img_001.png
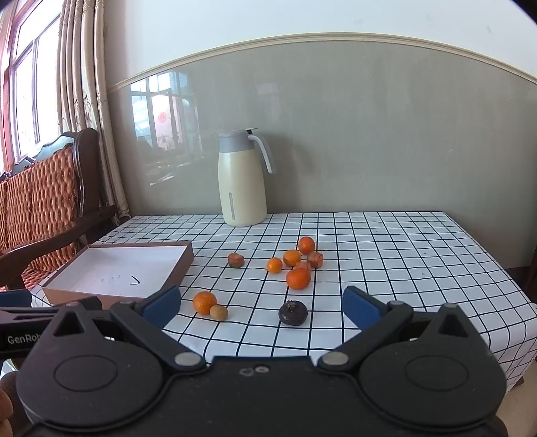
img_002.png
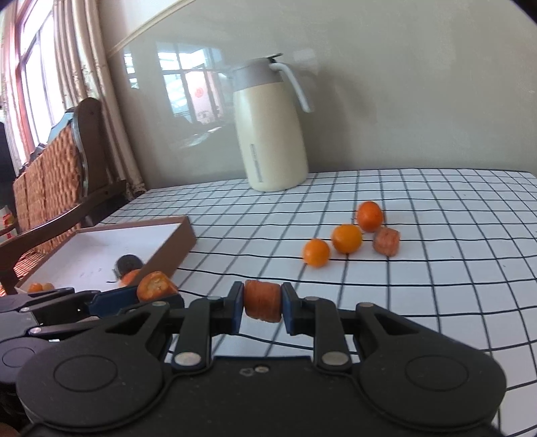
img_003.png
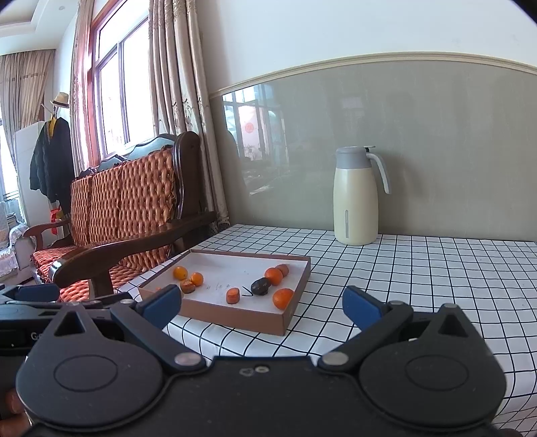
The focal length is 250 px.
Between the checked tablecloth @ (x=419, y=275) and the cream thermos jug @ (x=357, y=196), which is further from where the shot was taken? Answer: the cream thermos jug
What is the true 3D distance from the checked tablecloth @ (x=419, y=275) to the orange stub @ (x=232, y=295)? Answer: 412 millimeters
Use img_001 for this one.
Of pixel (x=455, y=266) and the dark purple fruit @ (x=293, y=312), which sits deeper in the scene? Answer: pixel (x=455, y=266)
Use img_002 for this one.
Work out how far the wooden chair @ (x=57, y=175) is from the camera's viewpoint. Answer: 737 millimeters
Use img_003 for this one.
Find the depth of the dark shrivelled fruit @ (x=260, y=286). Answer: 501 millimeters
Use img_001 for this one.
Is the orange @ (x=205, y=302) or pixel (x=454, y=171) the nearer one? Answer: the orange @ (x=205, y=302)
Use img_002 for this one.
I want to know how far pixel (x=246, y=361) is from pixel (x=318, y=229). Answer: 301 millimeters
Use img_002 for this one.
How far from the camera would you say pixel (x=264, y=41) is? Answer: 476 millimeters
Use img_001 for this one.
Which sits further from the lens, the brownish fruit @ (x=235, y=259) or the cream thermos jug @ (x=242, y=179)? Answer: the cream thermos jug
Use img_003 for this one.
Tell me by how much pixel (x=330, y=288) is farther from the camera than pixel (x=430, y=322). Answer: 431 millimeters
